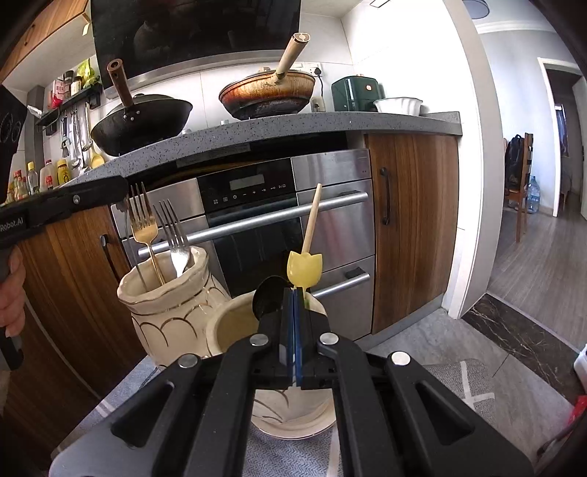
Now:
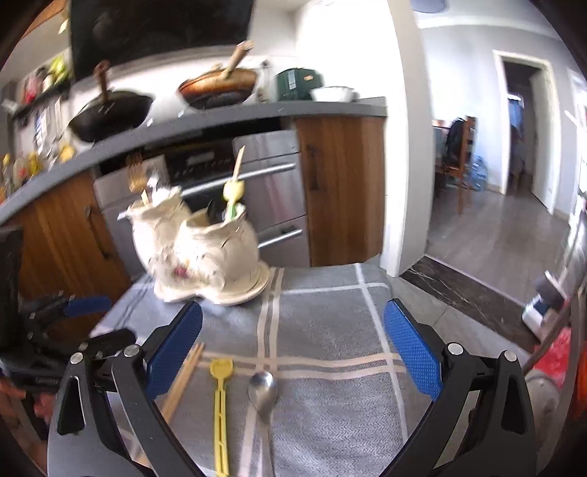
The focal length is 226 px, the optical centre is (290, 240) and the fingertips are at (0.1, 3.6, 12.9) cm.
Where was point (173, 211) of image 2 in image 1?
[192, 300]
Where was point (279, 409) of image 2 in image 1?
out of view
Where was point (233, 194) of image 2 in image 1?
[305, 278]
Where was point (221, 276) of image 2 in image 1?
[278, 420]
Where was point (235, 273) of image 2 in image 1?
[297, 415]
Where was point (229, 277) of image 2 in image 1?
[289, 419]
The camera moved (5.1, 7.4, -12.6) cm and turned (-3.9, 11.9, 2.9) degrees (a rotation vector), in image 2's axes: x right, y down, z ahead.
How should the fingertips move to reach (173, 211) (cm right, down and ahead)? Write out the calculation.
Match in image 1: (192, 300)
Lens distortion: too large to triangulate
Depth ≈ 25.2 cm
Right of the camera ≈ -14.5 cm
Down from the camera ≈ -3.6 cm
Offset = (right, down, depth) − fingertips = (-14.5, -3.6, 25.2) − (0.1, 3.6, 12.9) = (-14.6, -7.2, 12.3) cm
If I closed now, would that point be between the fingertips? no
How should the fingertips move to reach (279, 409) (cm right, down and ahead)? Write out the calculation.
Match in image 1: out of view, so can't triangulate
Depth ≈ 15.8 cm
Right of the camera ≈ -1.0 cm
Down from the camera ≈ 14.8 cm
Offset = (right, down, depth) − fingertips = (-1.0, 14.8, 15.8) − (0.1, 3.6, 12.9) = (-1.1, 11.2, 2.9) cm
If I closed now, would that point be between the fingertips? no
